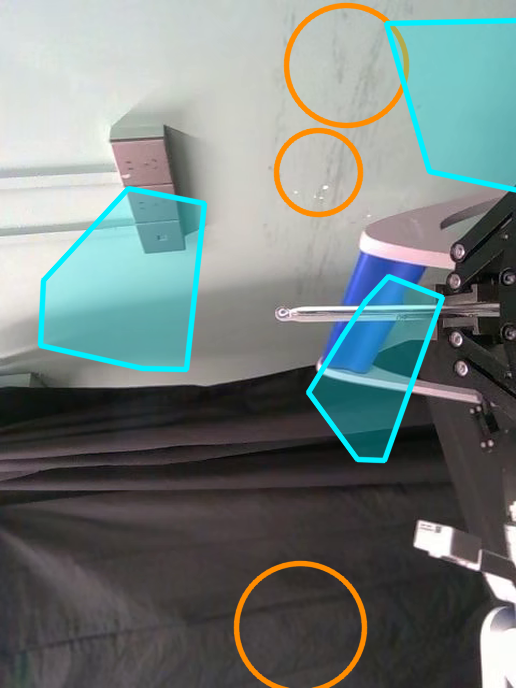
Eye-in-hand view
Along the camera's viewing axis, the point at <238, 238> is 92.7 cm out.
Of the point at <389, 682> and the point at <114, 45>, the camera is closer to the point at <114, 45>.
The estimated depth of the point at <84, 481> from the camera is 112.4 cm.
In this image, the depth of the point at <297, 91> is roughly 65.9 cm.
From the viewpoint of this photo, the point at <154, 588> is 116.9 cm away.
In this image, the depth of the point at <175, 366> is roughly 141.3 cm.
